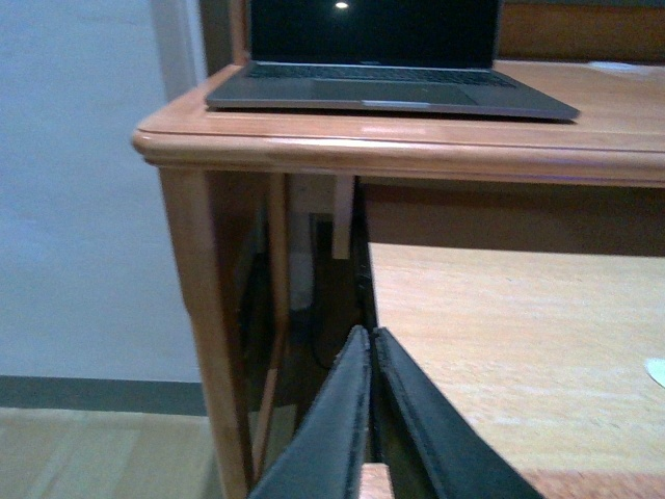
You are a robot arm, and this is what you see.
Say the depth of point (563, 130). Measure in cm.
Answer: Around 31.2 centimetres
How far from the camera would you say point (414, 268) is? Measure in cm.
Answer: Around 28.9 centimetres
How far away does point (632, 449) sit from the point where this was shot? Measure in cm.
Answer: Around 17.6 centimetres
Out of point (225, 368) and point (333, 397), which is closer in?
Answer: Point (333, 397)
